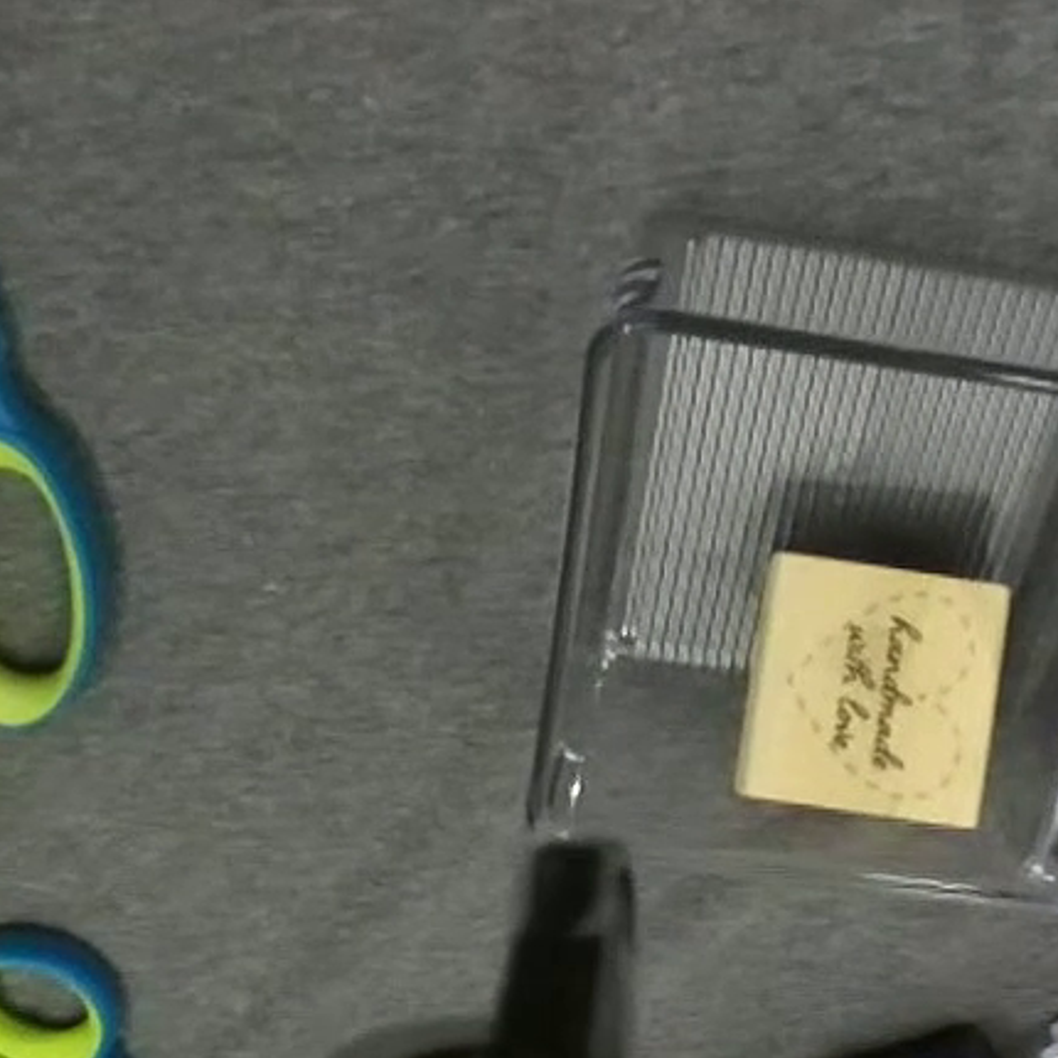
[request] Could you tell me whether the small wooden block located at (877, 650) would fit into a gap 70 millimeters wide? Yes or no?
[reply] Yes
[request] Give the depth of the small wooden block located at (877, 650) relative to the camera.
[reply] From the viewpoint of this photo, the small wooden block located at (877, 650) is 14.7 inches away.
